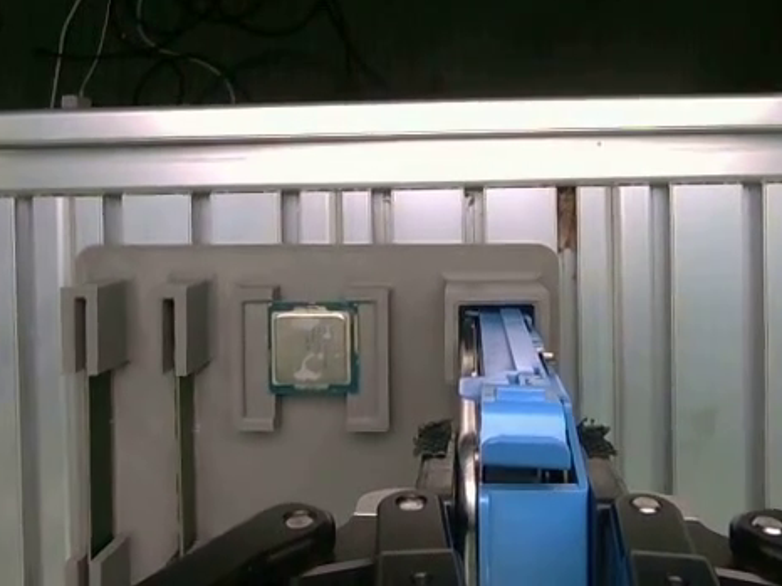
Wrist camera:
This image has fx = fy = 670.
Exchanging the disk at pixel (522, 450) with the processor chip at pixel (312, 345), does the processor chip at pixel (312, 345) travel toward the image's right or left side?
Right.

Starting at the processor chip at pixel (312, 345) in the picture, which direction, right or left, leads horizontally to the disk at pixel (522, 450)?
Right.

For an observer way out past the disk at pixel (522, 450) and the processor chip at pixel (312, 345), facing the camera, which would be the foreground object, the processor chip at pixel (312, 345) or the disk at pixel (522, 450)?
The processor chip.

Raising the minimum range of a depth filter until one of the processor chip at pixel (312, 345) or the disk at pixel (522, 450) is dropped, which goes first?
The disk.

